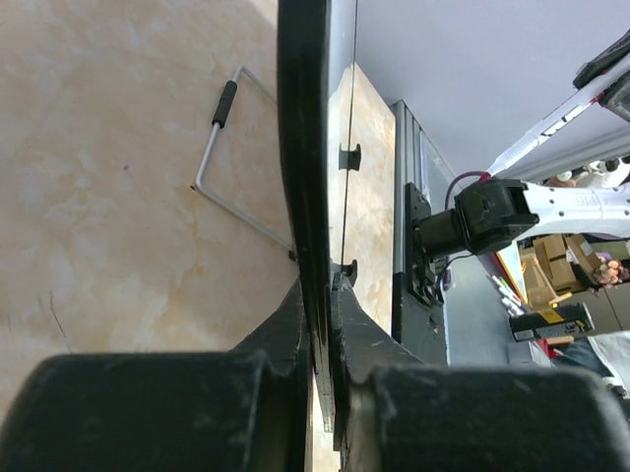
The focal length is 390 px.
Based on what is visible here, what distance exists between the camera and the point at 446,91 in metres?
0.714

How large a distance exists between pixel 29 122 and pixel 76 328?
0.365 feet

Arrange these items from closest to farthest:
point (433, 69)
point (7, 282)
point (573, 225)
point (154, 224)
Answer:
point (7, 282) → point (154, 224) → point (573, 225) → point (433, 69)

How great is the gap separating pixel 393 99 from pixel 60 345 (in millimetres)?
698

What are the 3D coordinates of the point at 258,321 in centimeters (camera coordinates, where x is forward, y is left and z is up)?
(28.3, 4.5, -6.2)

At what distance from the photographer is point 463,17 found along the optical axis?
1.977ft

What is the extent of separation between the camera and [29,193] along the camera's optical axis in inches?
7.48

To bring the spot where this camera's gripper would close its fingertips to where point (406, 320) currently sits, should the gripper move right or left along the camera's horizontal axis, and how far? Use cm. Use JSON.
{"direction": "right", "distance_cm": 10.3}

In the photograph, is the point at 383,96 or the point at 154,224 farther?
the point at 383,96

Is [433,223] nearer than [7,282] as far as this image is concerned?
No

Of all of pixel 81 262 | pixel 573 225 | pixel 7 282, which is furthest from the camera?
pixel 573 225

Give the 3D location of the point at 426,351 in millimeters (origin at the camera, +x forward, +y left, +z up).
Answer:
(479, -133, -144)

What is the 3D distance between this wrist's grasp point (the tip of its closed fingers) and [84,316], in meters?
0.130

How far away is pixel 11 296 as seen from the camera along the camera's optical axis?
0.563 feet

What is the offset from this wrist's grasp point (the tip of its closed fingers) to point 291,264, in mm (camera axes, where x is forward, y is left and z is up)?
(185, 25, -5)

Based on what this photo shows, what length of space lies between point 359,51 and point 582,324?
65.6 cm

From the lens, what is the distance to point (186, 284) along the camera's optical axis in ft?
0.806

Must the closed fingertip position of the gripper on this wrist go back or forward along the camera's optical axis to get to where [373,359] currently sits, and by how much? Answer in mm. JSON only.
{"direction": "back", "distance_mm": 73}

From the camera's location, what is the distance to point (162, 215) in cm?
24.7

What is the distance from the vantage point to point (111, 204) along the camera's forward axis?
22.2 centimetres

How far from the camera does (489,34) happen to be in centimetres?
62.1

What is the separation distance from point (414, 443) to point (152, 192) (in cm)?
24.9

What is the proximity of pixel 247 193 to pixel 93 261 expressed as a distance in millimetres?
138

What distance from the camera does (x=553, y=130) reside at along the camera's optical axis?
203mm

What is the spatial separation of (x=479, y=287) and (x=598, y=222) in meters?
0.285

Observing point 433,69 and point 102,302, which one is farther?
point 433,69

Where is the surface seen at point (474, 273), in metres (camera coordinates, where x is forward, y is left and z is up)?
(0.755, -0.305, -0.073)
